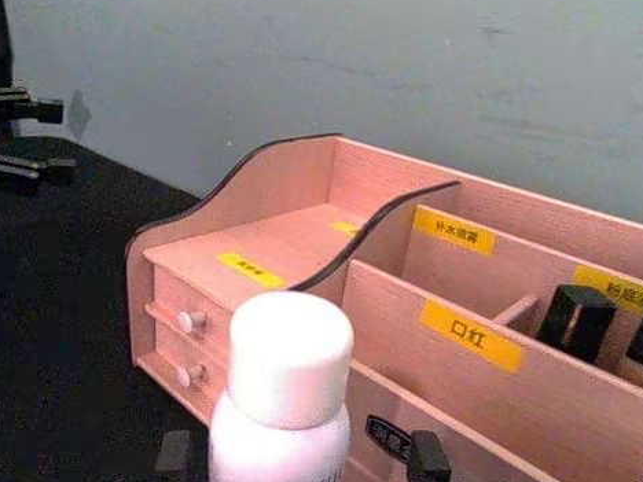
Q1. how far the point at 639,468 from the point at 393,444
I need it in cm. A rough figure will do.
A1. About 10cm.

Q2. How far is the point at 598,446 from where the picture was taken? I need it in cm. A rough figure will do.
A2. About 22cm from the camera.

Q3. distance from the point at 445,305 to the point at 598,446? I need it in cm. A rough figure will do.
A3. 8cm or so.

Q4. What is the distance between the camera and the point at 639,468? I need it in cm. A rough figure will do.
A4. Approximately 22cm.

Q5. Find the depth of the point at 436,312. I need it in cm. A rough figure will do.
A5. The camera is 26cm from the point at 436,312.

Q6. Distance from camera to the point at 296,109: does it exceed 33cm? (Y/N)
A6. Y

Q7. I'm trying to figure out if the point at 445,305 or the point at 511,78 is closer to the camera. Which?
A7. Should be the point at 445,305.

